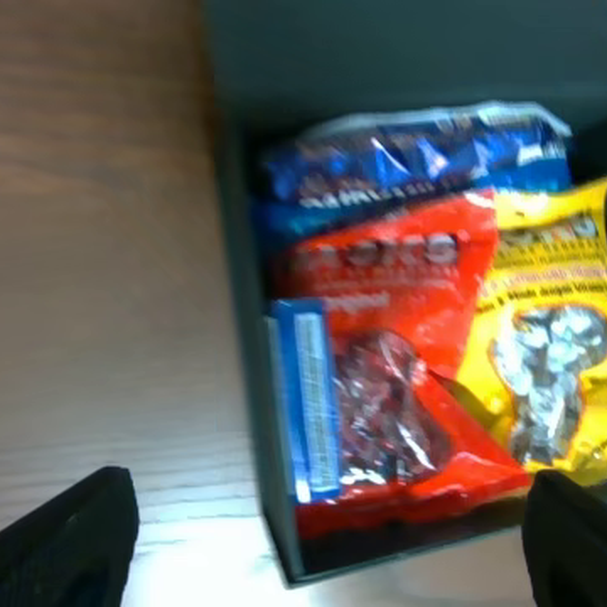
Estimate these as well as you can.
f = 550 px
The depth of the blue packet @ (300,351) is 204 mm.
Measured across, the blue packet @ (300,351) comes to 22 mm.
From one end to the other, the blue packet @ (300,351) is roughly 75 mm.
